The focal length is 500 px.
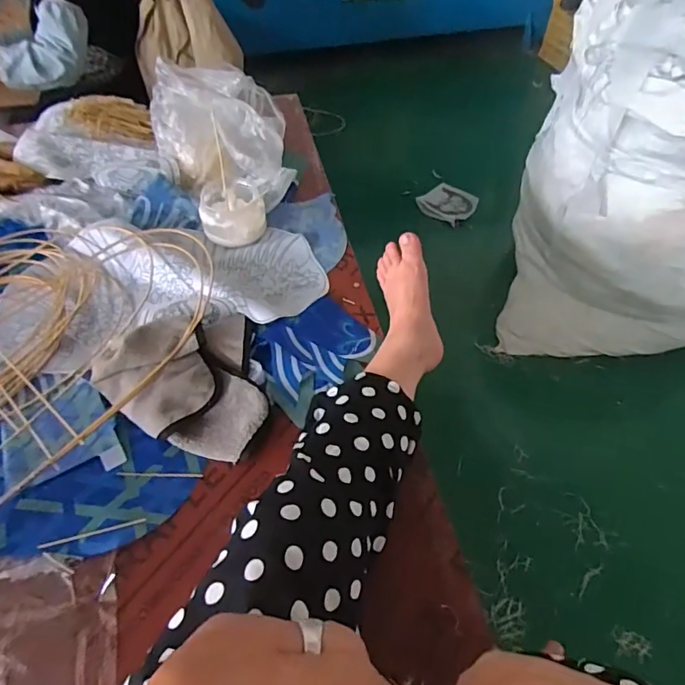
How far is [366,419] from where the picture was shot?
0.597 metres

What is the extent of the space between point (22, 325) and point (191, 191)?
0.373 m

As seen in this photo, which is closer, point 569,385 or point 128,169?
point 128,169

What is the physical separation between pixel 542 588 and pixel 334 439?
3.008 feet

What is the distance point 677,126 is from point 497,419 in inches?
48.51

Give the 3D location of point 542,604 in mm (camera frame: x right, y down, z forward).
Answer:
(465, 610, 1175)

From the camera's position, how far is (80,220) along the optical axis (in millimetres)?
905

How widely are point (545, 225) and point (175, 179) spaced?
1.005m

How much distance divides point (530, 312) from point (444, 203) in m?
0.707

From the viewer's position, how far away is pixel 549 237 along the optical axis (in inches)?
56.06

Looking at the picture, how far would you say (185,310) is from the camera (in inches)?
29.98

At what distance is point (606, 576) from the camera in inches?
46.54

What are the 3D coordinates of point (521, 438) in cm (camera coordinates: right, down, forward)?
(66.0, 35.3, 186.0)

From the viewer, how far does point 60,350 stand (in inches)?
29.70

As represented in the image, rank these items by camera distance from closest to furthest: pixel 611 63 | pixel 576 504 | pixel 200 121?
pixel 200 121, pixel 611 63, pixel 576 504

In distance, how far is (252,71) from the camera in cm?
255.0

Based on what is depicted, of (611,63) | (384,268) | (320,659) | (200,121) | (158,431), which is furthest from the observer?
(611,63)

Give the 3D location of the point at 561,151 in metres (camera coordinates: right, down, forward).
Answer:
(0.559, -0.489, 1.289)

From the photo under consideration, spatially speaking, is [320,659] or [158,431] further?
[158,431]

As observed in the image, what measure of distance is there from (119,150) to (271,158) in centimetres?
32.8

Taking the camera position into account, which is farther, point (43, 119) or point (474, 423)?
point (474, 423)

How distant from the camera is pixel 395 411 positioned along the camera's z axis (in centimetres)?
61.8

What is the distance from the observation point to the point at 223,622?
150 millimetres
